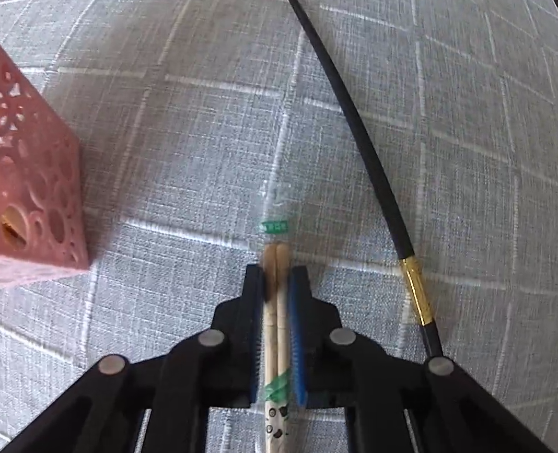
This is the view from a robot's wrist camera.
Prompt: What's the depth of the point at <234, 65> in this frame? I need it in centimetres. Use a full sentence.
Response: The distance between the lens and the point at <234, 65> is 14 cm.

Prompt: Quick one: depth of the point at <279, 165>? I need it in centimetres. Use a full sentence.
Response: The range from the camera to the point at <279, 165> is 14 cm.

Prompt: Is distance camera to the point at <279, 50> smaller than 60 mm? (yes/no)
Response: no

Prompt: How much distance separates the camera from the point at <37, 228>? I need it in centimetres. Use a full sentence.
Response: From the viewpoint of this photo, the point at <37, 228> is 9 cm away.

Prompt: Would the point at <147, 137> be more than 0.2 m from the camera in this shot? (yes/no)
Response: no

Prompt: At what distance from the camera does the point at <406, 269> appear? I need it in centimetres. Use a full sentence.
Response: Along the camera's viewing axis, the point at <406, 269> is 14 cm out.

